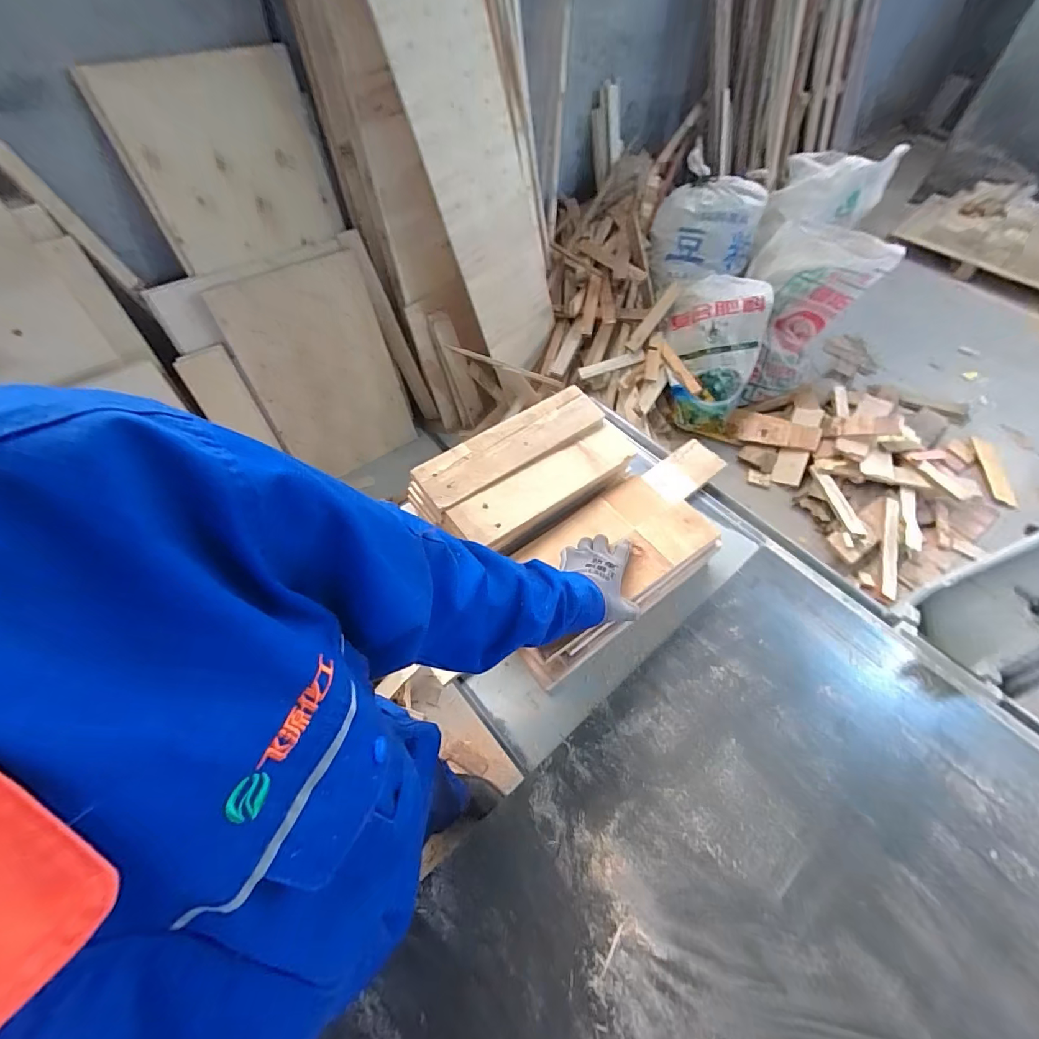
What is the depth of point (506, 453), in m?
0.774
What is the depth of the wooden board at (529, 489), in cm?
77.1
